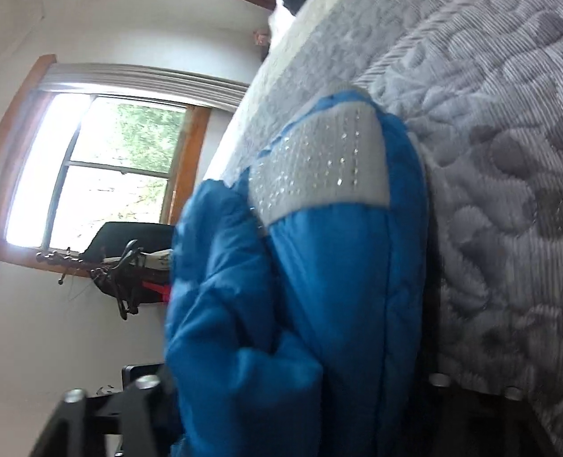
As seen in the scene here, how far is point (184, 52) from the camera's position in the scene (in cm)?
224.2

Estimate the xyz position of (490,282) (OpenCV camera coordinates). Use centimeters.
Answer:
(7.0, 1.6, 7.1)

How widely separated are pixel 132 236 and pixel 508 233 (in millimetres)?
1726

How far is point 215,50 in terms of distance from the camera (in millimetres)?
2426

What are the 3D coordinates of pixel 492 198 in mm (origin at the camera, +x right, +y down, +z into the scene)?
(74, -13, 75)

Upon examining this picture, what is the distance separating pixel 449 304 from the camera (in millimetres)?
85

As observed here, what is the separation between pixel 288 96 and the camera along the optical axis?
29.9cm

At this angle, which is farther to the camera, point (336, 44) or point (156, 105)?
point (156, 105)

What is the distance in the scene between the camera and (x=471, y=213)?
83 mm

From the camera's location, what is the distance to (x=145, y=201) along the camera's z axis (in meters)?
2.003

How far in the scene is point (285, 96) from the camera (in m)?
0.309

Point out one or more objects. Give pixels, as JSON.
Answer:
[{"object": "quilt", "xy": [538, 174]}, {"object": "window", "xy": [91, 174]}]

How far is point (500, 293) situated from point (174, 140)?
2500 mm

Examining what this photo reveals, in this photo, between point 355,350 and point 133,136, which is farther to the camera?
point 133,136

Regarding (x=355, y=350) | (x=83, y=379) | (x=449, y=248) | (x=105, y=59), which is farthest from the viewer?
(x=105, y=59)

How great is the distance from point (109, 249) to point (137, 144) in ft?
3.484

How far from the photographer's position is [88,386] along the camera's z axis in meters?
1.291

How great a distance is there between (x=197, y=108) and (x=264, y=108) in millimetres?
2143
